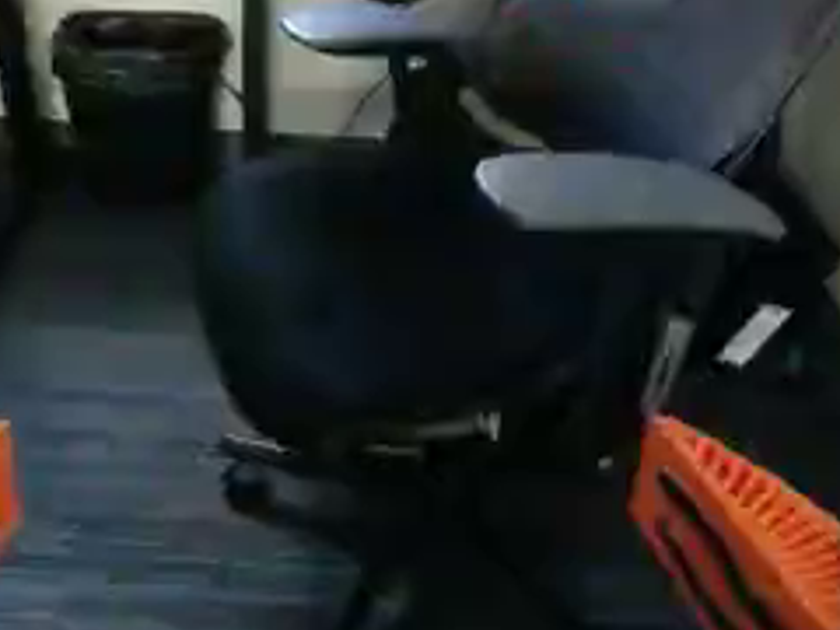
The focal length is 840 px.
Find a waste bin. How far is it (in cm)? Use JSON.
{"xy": [141, 71], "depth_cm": 179.9}
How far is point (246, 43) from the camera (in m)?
1.857
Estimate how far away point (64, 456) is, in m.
1.370
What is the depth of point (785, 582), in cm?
12.8
